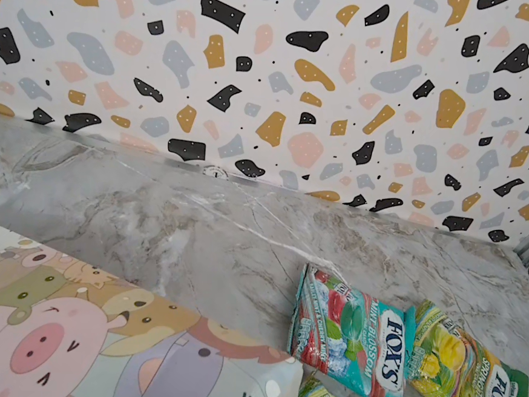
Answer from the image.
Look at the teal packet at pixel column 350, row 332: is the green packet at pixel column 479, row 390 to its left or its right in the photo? Right.
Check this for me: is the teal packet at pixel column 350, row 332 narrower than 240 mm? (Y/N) Y.
